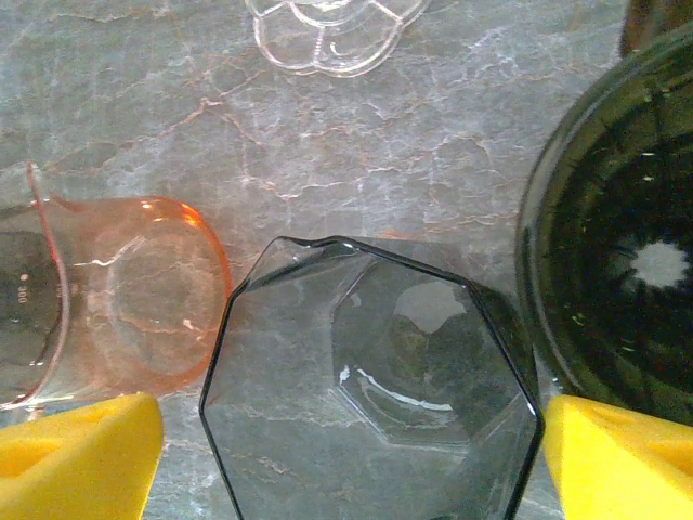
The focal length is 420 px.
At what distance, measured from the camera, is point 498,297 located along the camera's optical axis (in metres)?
0.177

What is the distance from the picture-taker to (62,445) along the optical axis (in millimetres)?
68

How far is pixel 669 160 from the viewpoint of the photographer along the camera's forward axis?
0.121 m

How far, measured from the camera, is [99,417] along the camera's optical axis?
0.079 metres

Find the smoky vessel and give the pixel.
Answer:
(378, 369)

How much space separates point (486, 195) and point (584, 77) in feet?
0.196

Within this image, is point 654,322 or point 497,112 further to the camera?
point 497,112

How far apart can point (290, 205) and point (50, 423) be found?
149mm

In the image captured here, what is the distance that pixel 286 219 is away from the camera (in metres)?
0.212

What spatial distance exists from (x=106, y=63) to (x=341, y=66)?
15.9 cm

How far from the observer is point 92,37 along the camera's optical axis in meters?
0.264

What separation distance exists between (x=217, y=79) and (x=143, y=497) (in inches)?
8.16

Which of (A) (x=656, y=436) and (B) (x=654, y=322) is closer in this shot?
(A) (x=656, y=436)

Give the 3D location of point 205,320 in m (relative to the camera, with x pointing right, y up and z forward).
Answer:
(-0.078, -0.034, 0.227)

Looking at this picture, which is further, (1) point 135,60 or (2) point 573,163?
(1) point 135,60

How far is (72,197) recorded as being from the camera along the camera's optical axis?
0.869ft

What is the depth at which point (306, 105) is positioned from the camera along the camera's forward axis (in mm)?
211

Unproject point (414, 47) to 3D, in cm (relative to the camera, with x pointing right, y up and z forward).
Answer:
(2.9, 9.6, 19.3)
